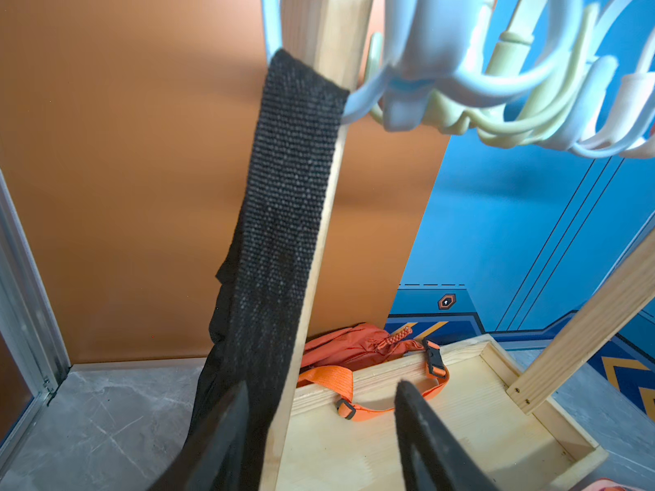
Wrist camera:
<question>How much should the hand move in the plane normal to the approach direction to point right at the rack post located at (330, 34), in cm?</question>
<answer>0.2cm to the right / 10.2cm up.</answer>
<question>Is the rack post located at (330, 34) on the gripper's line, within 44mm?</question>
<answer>No.</answer>
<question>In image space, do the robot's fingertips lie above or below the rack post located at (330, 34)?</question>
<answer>Below.</answer>
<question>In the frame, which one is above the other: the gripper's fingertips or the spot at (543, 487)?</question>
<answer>The gripper's fingertips.</answer>
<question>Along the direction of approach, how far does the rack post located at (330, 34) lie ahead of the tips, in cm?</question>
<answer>Approx. 3.6cm.</answer>
